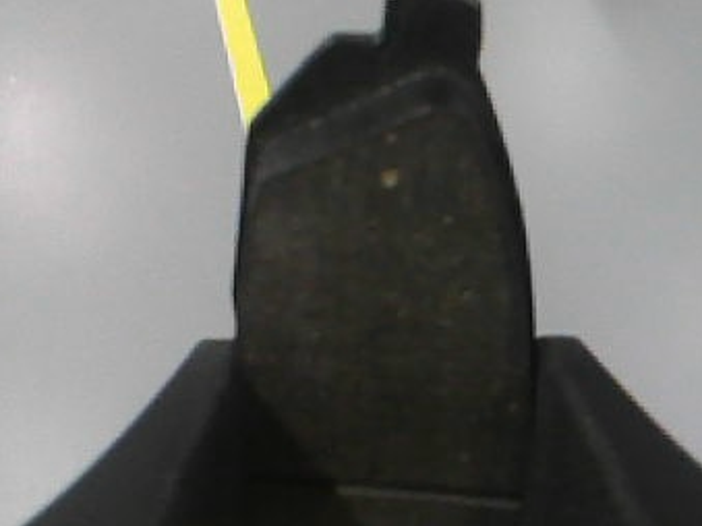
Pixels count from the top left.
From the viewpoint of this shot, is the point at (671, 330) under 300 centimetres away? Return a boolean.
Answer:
true
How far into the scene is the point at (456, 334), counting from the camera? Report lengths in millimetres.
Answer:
That's 119 millimetres.
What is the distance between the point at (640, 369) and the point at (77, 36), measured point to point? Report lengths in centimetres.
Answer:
That's roughly 114.9 centimetres.
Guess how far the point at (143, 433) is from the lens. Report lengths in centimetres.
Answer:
Its depth is about 11.1 centimetres.
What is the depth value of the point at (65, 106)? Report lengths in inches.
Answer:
It's 67.1 inches away.
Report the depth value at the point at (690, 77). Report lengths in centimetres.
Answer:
Its depth is about 171.6 centimetres.
